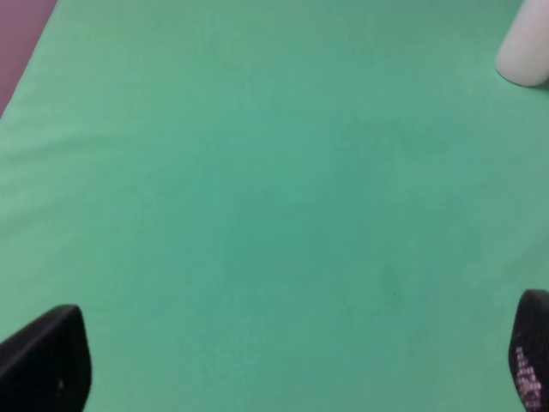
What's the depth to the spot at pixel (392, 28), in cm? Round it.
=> ~50 cm
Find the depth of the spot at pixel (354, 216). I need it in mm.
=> ~391 mm
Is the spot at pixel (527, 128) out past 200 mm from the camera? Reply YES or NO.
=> YES
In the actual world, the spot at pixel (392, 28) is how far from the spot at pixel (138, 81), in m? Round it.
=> ~0.24 m
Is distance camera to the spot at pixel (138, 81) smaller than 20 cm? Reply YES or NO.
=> NO
